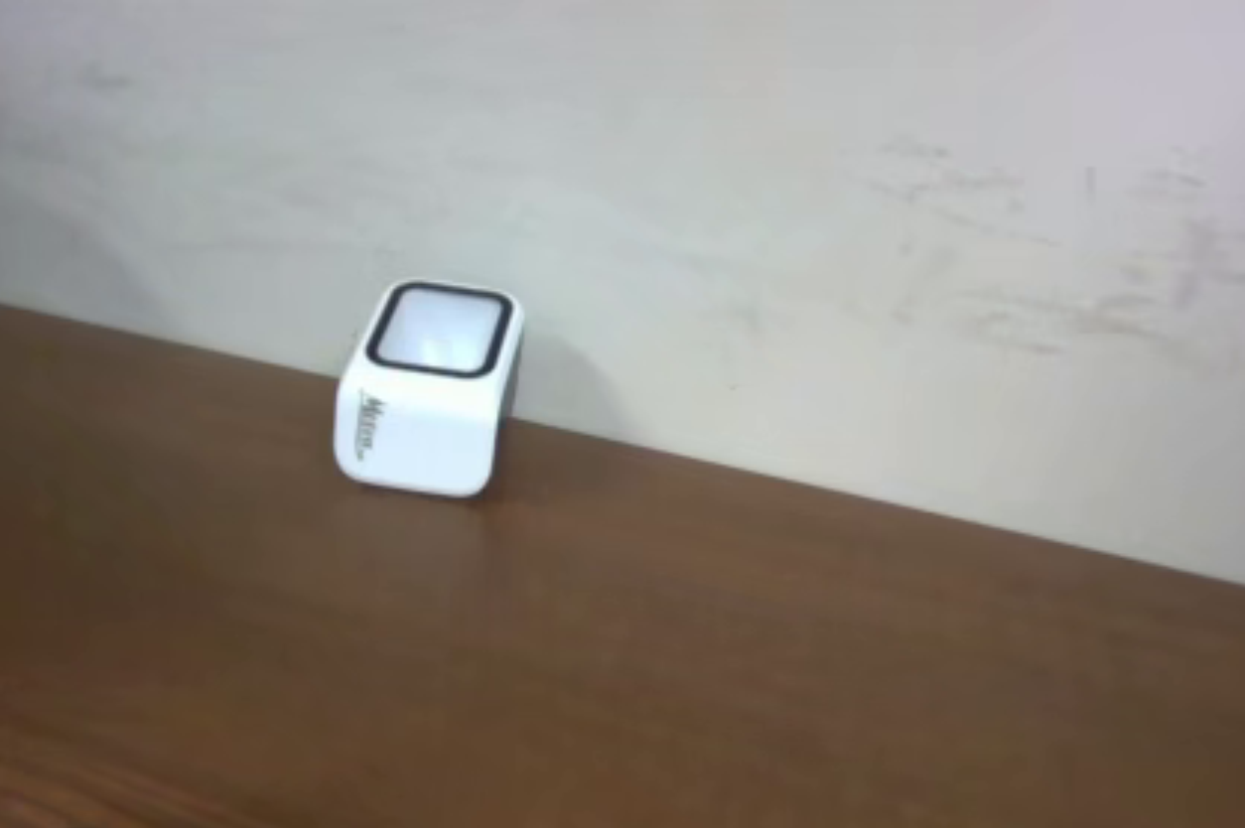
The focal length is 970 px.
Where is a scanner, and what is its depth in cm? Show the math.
Location: (433, 391)
Endpoints: (345, 373), (509, 400)
Apparent span = √((509 - 345)² + (400 - 373)²) = 166 px
Physical span ≈ 9.2 cm
Depth = focal length · physical span / apparent span = 970 · 9.2 / 166 = 53.8 cm
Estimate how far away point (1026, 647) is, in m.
0.486
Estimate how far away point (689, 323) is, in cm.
60.8
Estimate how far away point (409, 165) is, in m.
0.614
